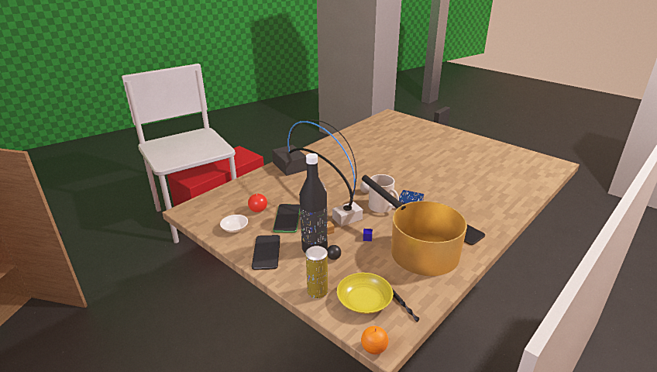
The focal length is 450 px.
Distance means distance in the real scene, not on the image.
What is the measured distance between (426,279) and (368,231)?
0.760 feet

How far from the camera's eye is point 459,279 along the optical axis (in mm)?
1192

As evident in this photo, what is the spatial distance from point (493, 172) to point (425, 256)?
2.255 ft

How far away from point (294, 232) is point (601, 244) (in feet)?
2.67

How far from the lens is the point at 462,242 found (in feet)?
3.92

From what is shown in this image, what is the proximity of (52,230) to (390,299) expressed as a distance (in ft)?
4.94

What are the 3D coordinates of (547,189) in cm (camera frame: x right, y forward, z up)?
(77.8, 158.6, -1.2)

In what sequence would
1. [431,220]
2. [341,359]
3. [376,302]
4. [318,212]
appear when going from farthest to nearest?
[341,359]
[431,220]
[318,212]
[376,302]

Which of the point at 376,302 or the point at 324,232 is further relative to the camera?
the point at 324,232

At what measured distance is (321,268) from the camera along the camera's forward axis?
1.08 metres

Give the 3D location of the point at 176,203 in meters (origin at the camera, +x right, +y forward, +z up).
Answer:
(-0.880, 2.580, -0.101)

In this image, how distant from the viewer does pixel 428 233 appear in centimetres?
136.1

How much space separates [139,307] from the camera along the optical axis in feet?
6.82

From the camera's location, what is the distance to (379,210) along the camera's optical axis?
1.47 metres

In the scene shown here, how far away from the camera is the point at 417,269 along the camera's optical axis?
120.2 centimetres

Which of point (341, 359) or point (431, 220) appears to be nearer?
point (431, 220)

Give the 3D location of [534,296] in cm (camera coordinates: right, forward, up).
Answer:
(98.0, 211.7, -52.4)

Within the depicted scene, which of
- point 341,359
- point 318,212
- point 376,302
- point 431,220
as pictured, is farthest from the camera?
point 341,359

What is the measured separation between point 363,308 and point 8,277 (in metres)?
1.87

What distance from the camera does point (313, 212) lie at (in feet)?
3.96

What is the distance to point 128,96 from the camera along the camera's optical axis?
240.0cm

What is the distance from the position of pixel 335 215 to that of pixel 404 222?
221mm

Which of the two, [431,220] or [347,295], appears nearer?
[347,295]
